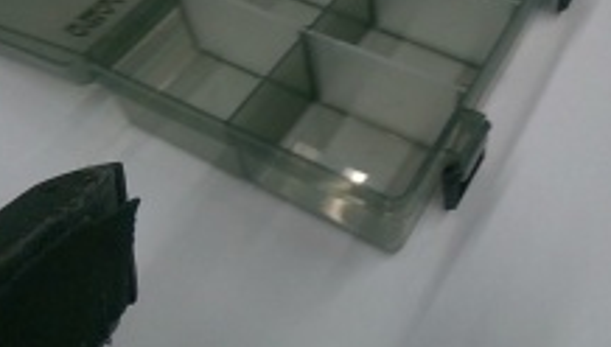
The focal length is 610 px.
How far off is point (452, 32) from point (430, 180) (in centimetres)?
8.1

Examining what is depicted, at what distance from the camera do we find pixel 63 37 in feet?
0.877

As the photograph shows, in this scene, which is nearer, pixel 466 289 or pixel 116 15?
pixel 466 289

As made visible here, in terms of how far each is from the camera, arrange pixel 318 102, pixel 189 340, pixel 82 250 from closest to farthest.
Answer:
pixel 82 250 < pixel 189 340 < pixel 318 102

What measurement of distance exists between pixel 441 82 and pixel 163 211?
112mm

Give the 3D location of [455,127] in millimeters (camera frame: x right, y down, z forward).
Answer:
(48, -15, 191)

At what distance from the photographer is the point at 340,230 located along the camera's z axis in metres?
0.218

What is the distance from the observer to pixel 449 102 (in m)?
0.202

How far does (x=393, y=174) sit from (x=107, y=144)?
11.5 centimetres

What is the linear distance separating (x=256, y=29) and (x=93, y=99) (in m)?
0.080

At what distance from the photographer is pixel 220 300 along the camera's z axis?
21.0cm

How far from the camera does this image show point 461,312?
19.7cm

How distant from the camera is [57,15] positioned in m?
0.290

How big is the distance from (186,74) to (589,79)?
0.171m

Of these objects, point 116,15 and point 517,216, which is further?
point 116,15

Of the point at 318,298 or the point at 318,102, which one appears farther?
the point at 318,102

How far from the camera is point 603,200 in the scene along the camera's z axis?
0.694 feet

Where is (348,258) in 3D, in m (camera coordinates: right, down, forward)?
(0.016, 0.029, 0.212)

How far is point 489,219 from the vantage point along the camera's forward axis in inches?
8.38

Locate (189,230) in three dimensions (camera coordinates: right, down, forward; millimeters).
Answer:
(-41, 20, 226)

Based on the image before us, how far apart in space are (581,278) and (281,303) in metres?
0.101

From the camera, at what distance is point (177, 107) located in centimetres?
20.6

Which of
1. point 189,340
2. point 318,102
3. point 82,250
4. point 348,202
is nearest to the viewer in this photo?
point 82,250
